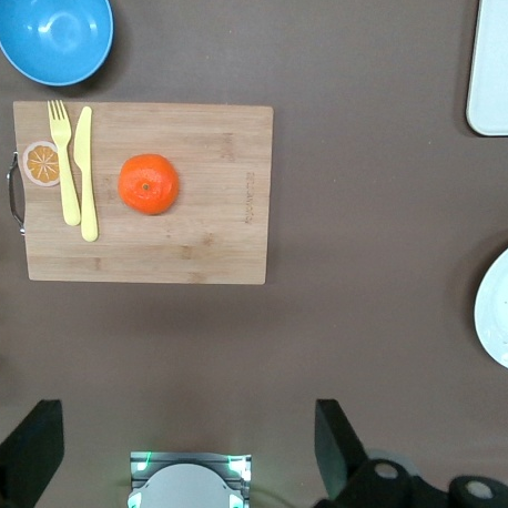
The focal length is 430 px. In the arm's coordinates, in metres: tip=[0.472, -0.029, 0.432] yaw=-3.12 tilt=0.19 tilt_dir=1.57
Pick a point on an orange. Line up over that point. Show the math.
Orange: at (149, 181)
Going straight down, the gripper lands at: (210, 204)
Gap right in the picture ~ -0.071 m
Gap up in the picture ~ 0.041 m
Picture right, in the arm's axes = (cos(yaw), sin(yaw)) = (cos(-3.12), sin(-3.12)) = (-1.000, -0.022)
Picture up, in the arm's axes = (-sin(yaw), cos(yaw)) = (0.022, -1.000)
Move = gap right * picture right + gap up * picture up = -0.071 * (-1.000, -0.022) + 0.041 * (0.022, -1.000) = (0.072, -0.039) m
New position = tip + move = (0.472, -0.029) + (0.072, -0.039) = (0.544, -0.068) m
Length of the move = sqrt(0.072**2 + (-0.039)**2) = 0.082 m
Lined up already (within 0.02 m)? 0.082 >= 0.02, so no
